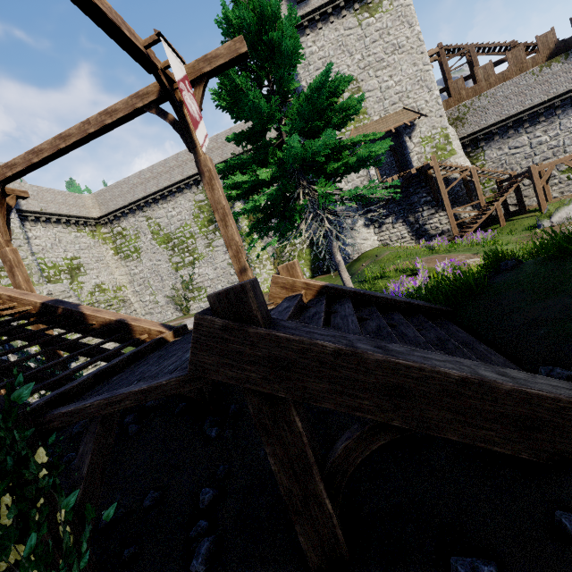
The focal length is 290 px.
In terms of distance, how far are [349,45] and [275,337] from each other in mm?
28849

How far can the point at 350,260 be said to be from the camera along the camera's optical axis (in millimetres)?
24750

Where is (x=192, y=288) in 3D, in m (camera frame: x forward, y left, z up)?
(31.12, 10.16, -0.24)

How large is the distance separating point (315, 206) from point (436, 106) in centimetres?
2093

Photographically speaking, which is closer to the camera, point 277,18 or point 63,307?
point 63,307

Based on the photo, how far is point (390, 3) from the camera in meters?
21.9

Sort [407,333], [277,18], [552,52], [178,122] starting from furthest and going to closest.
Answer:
[552,52] → [277,18] → [178,122] → [407,333]

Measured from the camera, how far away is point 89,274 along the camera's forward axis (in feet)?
93.6

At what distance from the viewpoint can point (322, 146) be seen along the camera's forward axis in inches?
275

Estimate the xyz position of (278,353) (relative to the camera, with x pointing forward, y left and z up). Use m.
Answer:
(2.20, 0.06, -0.52)

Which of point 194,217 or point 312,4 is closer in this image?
point 312,4

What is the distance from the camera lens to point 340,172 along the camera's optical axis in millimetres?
8359

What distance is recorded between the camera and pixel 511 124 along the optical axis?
75.0 feet

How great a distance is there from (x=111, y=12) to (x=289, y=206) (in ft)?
19.2

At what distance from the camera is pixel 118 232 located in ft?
104

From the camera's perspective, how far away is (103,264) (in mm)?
30547

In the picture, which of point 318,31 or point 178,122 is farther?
point 318,31

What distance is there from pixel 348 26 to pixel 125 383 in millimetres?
29783

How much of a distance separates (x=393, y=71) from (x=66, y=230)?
32241 mm

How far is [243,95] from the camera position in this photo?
733 centimetres

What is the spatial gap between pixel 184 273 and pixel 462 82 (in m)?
30.9

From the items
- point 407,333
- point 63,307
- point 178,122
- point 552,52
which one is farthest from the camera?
point 552,52

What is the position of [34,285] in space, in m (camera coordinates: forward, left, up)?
(14.96, 13.16, 0.02)
